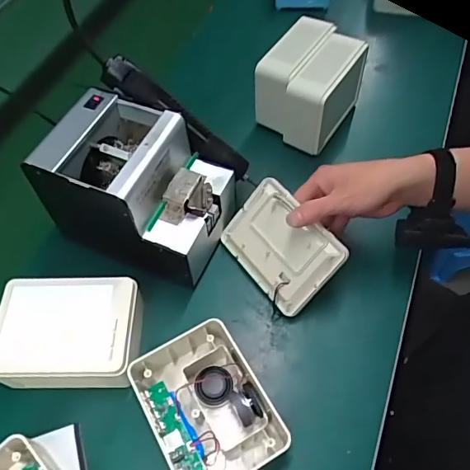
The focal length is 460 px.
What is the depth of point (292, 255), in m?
0.509
